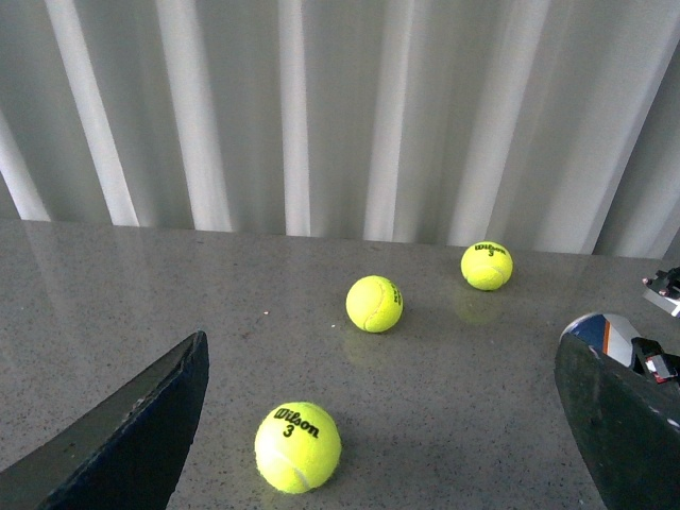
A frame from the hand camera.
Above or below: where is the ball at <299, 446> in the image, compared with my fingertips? Below
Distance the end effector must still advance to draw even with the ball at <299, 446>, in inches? ~4.9 inches
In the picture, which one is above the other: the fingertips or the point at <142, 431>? The fingertips
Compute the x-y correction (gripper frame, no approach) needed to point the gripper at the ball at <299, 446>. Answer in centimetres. Left 3.9 centimetres; down 20.6 centimetres
